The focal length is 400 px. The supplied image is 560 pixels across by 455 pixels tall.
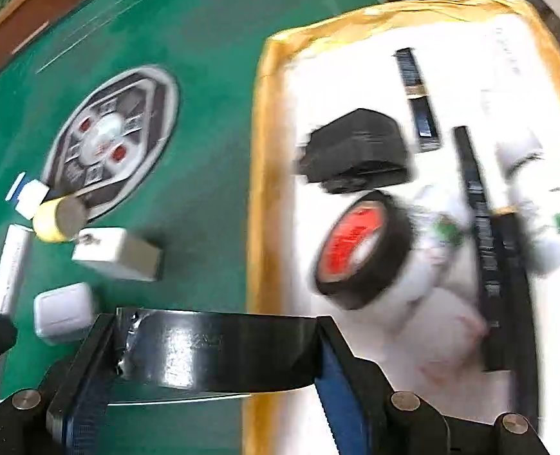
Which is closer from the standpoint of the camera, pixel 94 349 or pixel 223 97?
pixel 94 349

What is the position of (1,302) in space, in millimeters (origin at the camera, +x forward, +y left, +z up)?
(152, 130, -36)

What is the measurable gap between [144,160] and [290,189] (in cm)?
15.5

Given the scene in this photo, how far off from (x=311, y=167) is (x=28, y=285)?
0.295m

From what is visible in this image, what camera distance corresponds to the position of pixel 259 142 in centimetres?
21.6

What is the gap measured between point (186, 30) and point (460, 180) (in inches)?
12.86

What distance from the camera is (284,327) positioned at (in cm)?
10.1

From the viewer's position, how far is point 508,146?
0.615 feet

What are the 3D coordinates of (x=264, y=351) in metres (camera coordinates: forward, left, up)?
(0.097, 0.003, -0.031)

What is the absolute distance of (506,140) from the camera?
195 millimetres

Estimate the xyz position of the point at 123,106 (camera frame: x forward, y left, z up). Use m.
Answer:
(0.371, 0.156, 0.125)

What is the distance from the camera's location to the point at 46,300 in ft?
0.866

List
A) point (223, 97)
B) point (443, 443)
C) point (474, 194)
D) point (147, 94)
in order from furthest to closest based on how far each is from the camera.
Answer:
point (147, 94) > point (223, 97) > point (474, 194) > point (443, 443)

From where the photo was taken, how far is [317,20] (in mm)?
317

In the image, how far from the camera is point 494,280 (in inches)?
6.89

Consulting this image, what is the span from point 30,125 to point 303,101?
403 mm

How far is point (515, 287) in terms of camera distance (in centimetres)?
16.9

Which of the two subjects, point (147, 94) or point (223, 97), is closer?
point (223, 97)

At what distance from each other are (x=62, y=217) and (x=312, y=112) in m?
0.220

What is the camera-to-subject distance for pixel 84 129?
0.387 metres

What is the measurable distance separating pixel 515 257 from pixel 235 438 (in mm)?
181

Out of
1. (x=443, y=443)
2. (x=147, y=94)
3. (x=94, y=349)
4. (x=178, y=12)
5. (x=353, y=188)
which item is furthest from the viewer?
(x=178, y=12)
